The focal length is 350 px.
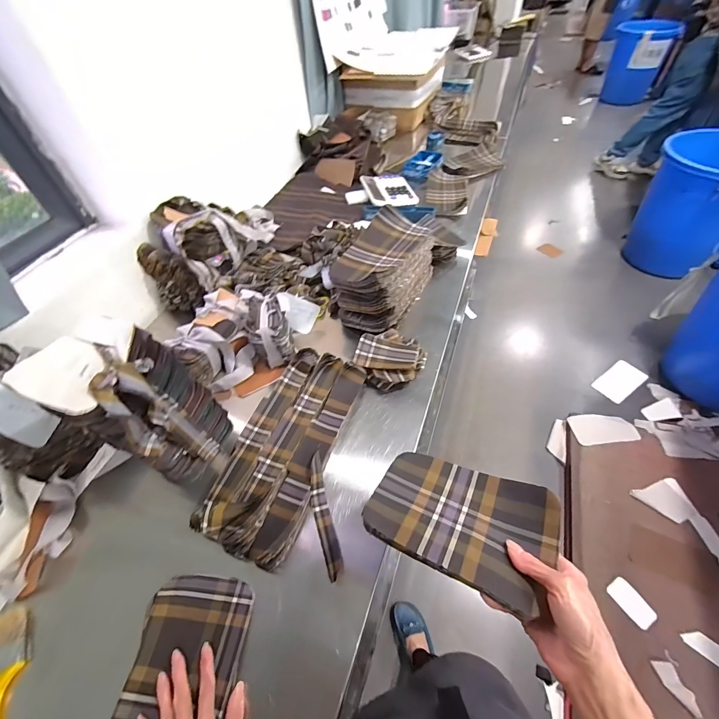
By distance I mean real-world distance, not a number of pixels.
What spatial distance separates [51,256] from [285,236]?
602mm

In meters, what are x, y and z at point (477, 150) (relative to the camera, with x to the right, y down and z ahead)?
(0.448, -0.791, 1.326)

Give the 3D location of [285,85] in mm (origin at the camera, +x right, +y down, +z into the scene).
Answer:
(-262, -961, 1233)

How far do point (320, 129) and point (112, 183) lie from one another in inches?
32.69

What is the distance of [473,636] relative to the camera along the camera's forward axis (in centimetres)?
103.5

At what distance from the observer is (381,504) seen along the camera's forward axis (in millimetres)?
412

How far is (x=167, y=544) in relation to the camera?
63.0cm

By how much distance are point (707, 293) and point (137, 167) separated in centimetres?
197.2

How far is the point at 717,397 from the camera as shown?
1.346 meters

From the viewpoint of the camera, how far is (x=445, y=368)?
5.248ft

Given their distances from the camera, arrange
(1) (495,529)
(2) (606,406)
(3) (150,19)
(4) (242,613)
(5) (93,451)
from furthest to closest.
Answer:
(2) (606,406), (3) (150,19), (5) (93,451), (4) (242,613), (1) (495,529)

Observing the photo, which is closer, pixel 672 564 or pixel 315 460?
pixel 315 460

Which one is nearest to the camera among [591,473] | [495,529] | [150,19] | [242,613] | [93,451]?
[495,529]

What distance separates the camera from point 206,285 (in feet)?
2.844

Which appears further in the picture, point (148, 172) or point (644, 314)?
point (644, 314)

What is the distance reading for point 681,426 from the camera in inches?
53.28

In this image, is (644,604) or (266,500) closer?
(266,500)

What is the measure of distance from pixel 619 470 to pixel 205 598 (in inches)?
54.51

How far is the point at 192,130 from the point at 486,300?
1.558 m

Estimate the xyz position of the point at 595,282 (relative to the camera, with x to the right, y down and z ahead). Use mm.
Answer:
(1368, -447, 2036)

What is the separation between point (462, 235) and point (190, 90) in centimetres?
84.5

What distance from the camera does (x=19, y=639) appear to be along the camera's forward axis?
473 mm

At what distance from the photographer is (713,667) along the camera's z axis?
93.4 cm
